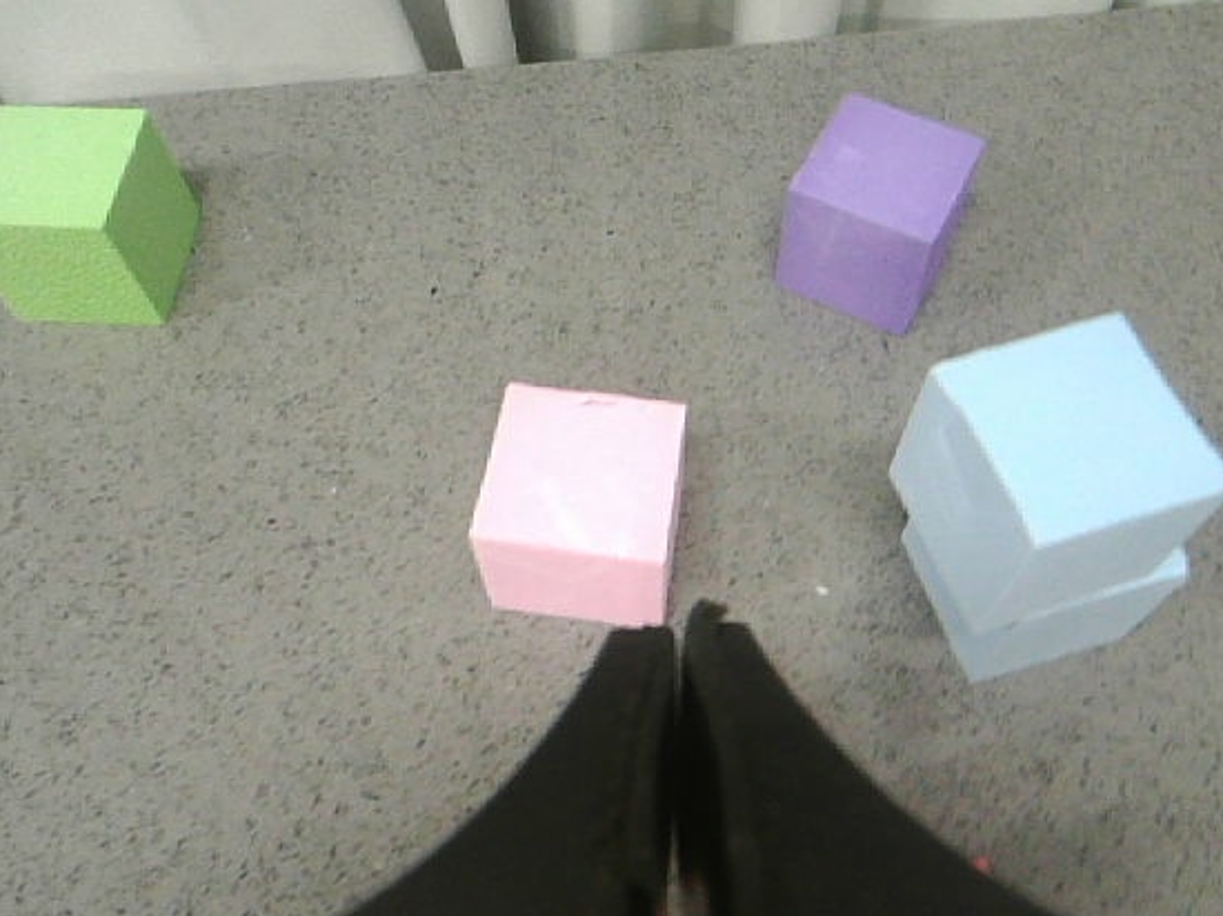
The estimated width of the pale sky blue block at (1064,454) is 3.2 in.
The pink cube at (581,503) has a width of 2.5 in.
The purple cube at (875,210) has a width of 2.5 in.
Between the pink cube at (581,503) and the pale sky blue block at (1064,454), the one that comes first in depth is the pale sky blue block.
The deeper blue block at (1075,616) appears at a camera distance of 13.5 in.
